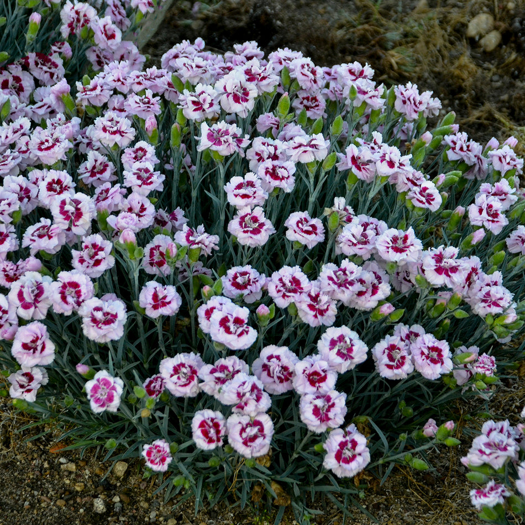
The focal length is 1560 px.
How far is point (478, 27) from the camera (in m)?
2.077
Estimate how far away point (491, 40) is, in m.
2.055
